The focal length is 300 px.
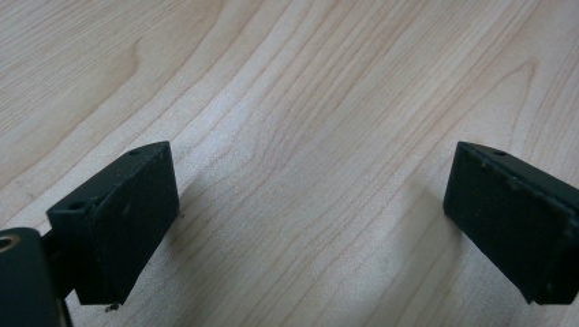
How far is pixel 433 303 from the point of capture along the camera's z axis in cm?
8.6

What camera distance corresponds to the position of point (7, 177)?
0.330ft

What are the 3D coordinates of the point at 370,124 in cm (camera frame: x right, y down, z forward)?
(3.0, -1.4, 10.9)

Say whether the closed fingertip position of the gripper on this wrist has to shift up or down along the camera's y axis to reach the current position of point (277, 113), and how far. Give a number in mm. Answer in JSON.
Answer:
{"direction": "up", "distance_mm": 21}

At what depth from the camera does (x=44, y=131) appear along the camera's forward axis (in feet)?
0.354

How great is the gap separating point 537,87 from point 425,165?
2.38 inches

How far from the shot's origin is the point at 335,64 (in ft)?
0.394

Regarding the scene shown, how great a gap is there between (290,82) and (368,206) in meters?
0.056

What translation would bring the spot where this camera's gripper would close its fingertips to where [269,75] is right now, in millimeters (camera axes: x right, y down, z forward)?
(-18, -37, 6)

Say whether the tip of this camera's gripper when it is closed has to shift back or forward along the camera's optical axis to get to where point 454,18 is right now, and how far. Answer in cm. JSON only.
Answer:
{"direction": "forward", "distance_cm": 1.9}

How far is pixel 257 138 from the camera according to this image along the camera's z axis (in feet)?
0.351

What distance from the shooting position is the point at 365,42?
0.409ft

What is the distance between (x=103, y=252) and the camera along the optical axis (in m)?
0.055

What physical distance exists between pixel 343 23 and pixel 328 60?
0.022 meters

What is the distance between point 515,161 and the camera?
2.72 inches

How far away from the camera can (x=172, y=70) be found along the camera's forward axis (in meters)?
0.119

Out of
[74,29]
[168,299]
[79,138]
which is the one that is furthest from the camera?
[74,29]

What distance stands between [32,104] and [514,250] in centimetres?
16.0

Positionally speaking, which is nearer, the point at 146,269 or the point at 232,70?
the point at 146,269

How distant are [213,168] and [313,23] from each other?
77 mm

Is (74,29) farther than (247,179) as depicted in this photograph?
Yes

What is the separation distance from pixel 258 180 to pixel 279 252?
25mm

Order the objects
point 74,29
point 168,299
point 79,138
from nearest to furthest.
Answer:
point 168,299 < point 79,138 < point 74,29

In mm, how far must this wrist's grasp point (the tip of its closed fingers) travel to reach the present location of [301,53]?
49

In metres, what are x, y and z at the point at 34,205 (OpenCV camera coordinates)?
(-0.084, 0.014, 0.097)

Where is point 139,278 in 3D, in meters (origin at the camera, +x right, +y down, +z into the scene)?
(-0.045, 0.035, 0.089)
